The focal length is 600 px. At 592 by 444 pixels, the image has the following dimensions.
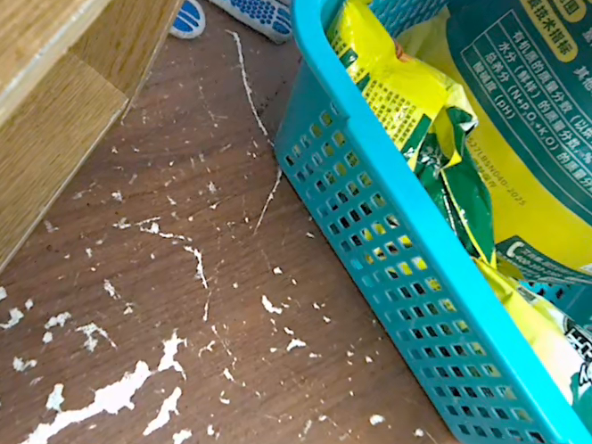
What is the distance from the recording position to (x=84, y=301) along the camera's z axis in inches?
10.53

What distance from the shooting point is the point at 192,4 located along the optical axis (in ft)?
1.16

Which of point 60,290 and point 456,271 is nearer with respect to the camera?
point 456,271

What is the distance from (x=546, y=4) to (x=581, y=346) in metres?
0.15

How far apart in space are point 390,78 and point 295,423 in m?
0.16

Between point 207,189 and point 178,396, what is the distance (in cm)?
10.2

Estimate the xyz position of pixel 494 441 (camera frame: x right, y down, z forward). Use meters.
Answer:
(0.094, 0.099, 0.309)

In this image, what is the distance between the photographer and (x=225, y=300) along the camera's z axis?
0.30 m

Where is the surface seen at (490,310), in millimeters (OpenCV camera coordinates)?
(73, 31, 243)

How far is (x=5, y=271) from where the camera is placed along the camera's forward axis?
0.26 metres

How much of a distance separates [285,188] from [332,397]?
0.11 m

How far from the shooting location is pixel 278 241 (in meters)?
0.33

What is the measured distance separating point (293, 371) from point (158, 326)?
7.4 cm

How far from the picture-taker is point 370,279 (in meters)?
0.33

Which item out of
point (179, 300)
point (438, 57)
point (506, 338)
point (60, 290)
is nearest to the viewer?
point (506, 338)

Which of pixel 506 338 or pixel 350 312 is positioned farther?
pixel 350 312

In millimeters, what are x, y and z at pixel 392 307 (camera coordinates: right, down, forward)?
(48, 41, 321)

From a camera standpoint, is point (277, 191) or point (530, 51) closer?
point (530, 51)

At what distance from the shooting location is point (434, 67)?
0.32 m

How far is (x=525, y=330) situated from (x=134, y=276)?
0.600 ft

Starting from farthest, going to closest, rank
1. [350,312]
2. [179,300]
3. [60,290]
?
[350,312] → [179,300] → [60,290]

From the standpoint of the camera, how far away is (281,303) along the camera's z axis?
1.048ft

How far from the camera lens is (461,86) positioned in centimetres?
30.5
